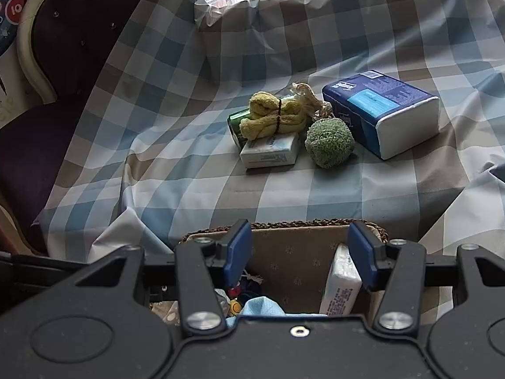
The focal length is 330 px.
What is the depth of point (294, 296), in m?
0.354
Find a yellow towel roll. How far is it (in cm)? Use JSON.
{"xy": [272, 116], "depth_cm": 45.3}
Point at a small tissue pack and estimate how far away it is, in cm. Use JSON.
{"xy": [269, 151], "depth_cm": 43.8}
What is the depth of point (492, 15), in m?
0.609
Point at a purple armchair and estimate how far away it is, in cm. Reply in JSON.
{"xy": [73, 32], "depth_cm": 68.2}
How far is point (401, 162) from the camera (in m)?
0.390
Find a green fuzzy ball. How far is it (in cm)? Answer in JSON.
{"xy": [330, 143], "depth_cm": 39.3}
